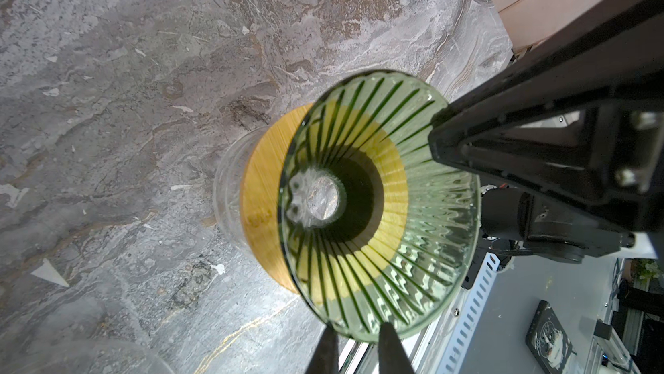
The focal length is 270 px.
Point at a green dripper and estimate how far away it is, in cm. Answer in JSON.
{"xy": [396, 270], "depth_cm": 13.5}
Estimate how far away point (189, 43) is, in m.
0.20
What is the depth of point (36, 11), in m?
0.16
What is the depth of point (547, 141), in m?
0.12
